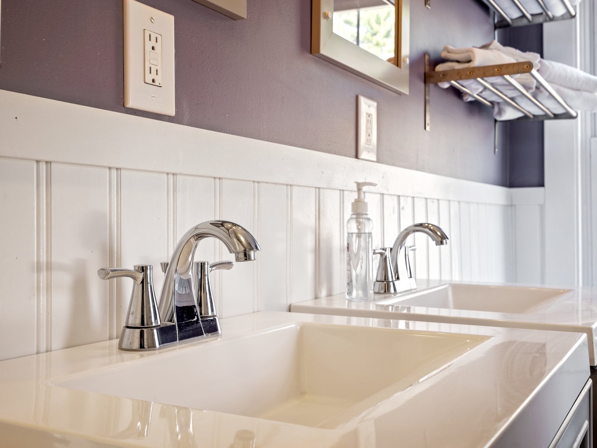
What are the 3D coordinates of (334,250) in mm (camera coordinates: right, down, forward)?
(75, 56, 1199)

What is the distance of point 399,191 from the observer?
143 cm

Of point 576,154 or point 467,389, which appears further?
point 576,154

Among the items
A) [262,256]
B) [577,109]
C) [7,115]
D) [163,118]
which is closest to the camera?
[7,115]

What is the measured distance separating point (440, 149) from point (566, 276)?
86 centimetres

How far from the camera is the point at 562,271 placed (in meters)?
2.17

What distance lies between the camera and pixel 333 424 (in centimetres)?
42

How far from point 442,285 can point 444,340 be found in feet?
2.05

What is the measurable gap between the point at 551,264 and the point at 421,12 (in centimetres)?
114

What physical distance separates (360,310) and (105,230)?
431mm

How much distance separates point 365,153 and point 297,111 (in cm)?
26

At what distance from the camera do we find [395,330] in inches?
30.0

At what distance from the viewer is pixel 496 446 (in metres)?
0.40

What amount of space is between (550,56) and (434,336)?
6.09ft

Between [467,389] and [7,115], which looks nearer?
[467,389]

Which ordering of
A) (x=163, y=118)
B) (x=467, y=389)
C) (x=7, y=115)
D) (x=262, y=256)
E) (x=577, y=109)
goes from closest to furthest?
(x=467, y=389) → (x=7, y=115) → (x=163, y=118) → (x=262, y=256) → (x=577, y=109)

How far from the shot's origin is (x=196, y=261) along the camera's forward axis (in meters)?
0.83

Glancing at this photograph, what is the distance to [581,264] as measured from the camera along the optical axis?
219 centimetres

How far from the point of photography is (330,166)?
1168 mm

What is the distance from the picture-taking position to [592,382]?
80cm

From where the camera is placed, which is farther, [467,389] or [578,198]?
[578,198]

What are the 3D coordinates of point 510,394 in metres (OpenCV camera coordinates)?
(0.18, 0.14, 0.48)

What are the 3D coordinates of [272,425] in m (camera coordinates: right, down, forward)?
(-0.02, 0.14, 0.40)
